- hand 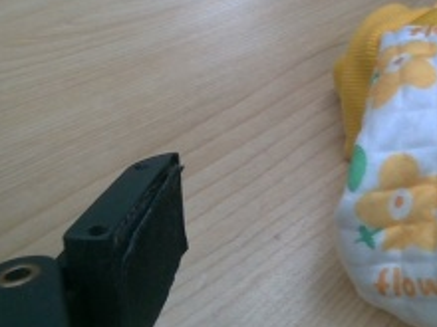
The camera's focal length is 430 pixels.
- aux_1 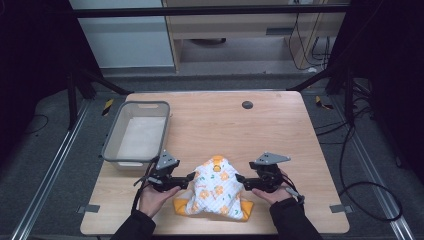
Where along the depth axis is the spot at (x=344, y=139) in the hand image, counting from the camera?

Depth: 19.6 centimeters.

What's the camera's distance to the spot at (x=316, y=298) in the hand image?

It's about 15.7 centimeters away.

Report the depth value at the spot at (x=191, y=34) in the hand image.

It's about 24.0 centimeters away.

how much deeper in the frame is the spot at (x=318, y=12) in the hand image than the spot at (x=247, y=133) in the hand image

Depth difference is 4.7 centimeters.

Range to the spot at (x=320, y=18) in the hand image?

Approximately 24.5 centimeters.

